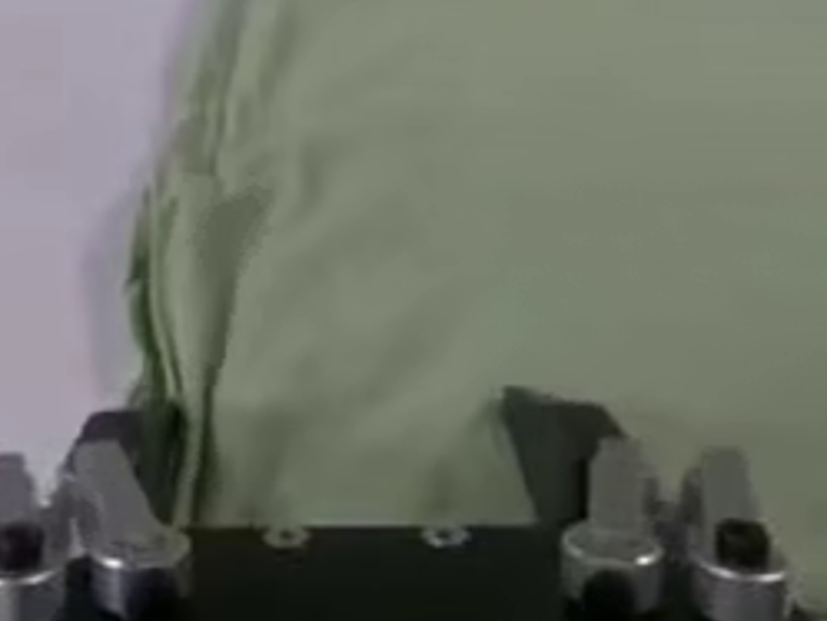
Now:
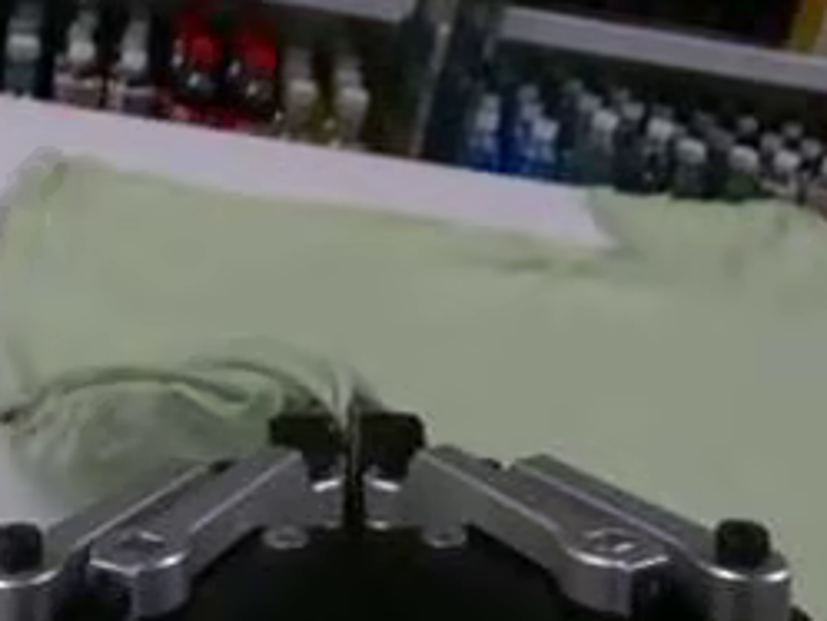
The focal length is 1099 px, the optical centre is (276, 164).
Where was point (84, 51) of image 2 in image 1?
out of view
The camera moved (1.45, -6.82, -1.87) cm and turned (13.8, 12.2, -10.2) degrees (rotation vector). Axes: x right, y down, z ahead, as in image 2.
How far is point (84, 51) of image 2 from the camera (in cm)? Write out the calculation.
In image 1: out of view, so can't triangulate
Estimated depth ≈ 137.9 cm
